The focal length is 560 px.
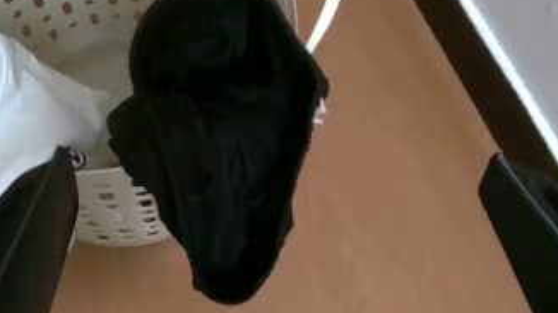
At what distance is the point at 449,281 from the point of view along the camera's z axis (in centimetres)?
78.3

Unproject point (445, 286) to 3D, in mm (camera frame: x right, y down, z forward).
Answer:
(233, 183, 779)

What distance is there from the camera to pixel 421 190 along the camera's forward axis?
2.741 ft

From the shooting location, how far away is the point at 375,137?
864 mm

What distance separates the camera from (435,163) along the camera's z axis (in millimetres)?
858

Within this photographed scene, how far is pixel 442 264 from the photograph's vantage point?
793mm

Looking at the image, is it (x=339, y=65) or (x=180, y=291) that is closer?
(x=180, y=291)

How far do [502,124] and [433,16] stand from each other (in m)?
0.212

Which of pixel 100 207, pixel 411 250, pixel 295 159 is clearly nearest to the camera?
pixel 295 159

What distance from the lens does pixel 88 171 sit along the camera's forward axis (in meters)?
0.442

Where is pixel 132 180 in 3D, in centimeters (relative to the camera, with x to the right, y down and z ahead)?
(-12.4, 2.1, 46.5)

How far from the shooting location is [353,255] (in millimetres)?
781

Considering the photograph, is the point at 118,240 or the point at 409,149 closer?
the point at 118,240

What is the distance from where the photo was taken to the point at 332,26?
943 millimetres

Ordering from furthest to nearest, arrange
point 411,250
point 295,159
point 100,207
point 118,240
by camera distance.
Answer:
1. point 411,250
2. point 118,240
3. point 100,207
4. point 295,159

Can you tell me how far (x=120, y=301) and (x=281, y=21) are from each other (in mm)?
464

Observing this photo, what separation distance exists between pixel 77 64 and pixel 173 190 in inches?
19.76

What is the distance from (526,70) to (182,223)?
0.598 m

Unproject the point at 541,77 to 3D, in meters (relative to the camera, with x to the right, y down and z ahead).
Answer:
(0.355, -0.105, 0.787)

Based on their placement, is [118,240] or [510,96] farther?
[510,96]

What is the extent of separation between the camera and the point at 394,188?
2.727 feet

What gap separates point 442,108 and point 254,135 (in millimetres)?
539

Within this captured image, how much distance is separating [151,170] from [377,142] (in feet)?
1.641
